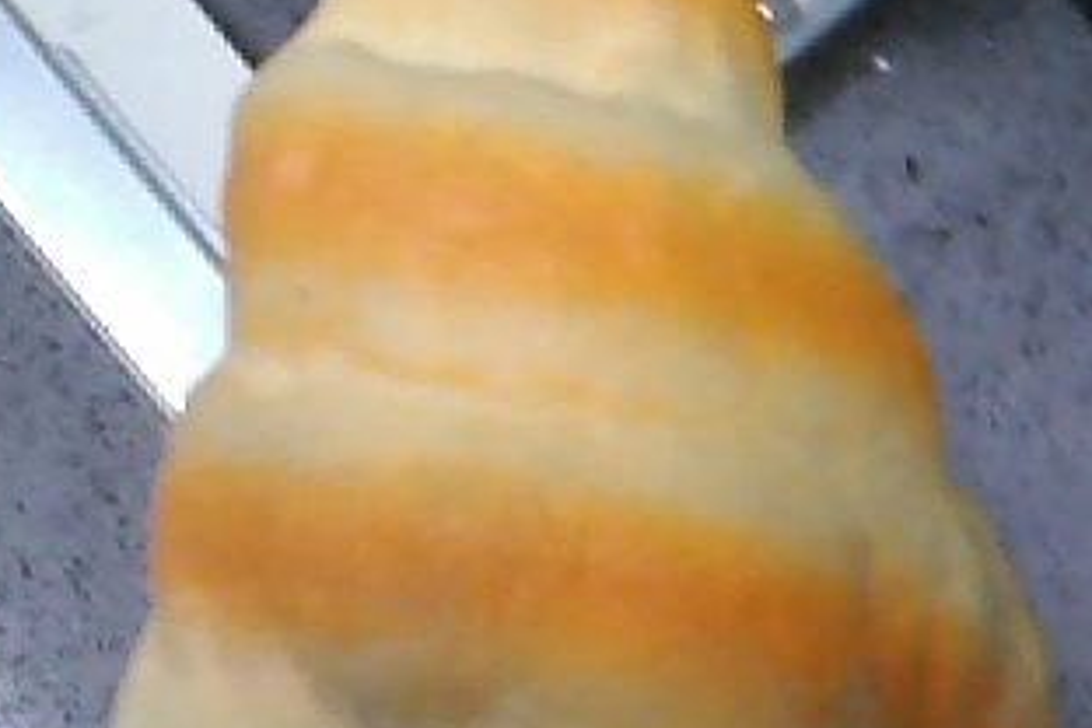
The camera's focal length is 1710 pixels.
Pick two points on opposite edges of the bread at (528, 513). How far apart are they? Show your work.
Real span ≈ 5.7 cm
Endpoints: (153, 553), (943, 471)
Span in the image = √((943 − 153)² + (553 − 471)²) = 794 px
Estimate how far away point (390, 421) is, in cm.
10.8
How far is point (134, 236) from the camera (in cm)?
24.6
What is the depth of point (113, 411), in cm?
27.0
